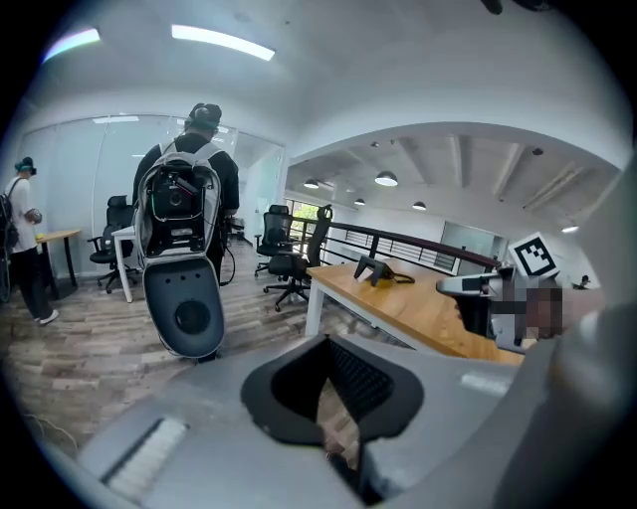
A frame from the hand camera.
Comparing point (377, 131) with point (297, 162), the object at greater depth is point (297, 162).
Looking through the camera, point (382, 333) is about 1.4m away.
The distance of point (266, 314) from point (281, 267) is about 0.5m.
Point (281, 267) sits 1.5m from the camera.
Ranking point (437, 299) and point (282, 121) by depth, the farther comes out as point (282, 121).
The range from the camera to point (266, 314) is 1.4m.
